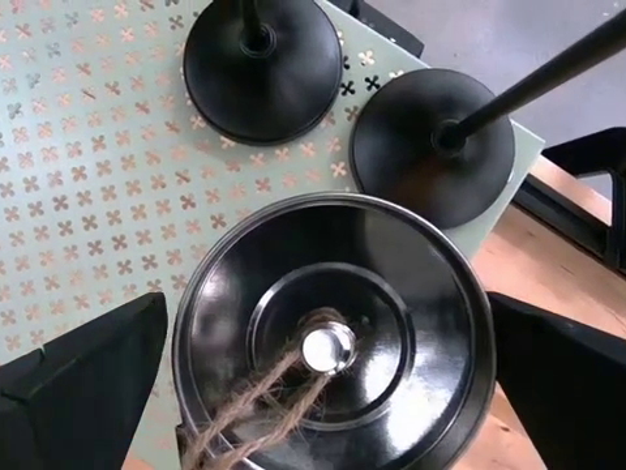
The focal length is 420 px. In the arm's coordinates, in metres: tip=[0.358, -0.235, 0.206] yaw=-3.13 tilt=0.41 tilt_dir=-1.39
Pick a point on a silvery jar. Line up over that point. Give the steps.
Silvery jar: at (333, 338)
Where the gripper would land: (330, 307)
Error right in the image: about 0.000 m
Error up in the image: about -0.004 m
Image right, in the arm's axes = (cos(yaw), sin(yaw)) = (cos(-3.13), sin(-3.13)) = (-1.000, -0.012)
Image up, in the arm's axes = (-sin(yaw), cos(yaw)) = (0.012, -1.000)
Move = error right * image right + error up * image up = 0.000 * (-1.000, -0.012) + (-0.004) * (0.012, -1.000) = (0.000, 0.004) m
Target = tip + move = (0.358, -0.235) + (0.000, 0.004) = (0.358, -0.231) m
Length of the move = sqrt(0.000^2 + 0.004^2) = 0.004 m
Lined up before moving (within 0.02 m)? 0.004 < 0.02, so yes
